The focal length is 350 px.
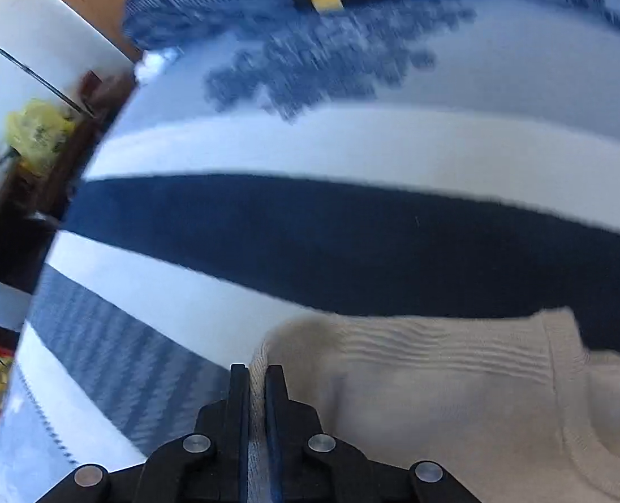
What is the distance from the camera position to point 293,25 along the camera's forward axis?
44.0cm

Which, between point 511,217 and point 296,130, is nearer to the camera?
point 511,217

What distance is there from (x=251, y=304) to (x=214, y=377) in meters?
0.07

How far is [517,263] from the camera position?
200mm

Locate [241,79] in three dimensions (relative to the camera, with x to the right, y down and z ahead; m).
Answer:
(-0.084, -0.234, 0.424)

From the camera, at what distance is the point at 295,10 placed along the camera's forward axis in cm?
44.6

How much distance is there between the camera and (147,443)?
0.787 ft

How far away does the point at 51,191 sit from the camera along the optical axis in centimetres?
107.4

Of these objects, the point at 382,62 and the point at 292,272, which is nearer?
the point at 292,272

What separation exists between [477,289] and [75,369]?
0.41m

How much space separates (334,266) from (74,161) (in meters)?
1.40

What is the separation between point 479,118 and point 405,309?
17.8cm

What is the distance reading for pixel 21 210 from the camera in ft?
3.42

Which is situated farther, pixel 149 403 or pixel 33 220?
pixel 33 220

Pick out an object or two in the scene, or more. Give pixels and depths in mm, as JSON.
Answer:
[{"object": "cream garment", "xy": [455, 391], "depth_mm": 169}]

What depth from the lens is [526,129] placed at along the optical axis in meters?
0.24

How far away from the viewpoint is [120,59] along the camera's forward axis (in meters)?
1.80

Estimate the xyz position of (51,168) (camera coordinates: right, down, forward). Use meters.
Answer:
(-0.985, -0.357, 1.053)
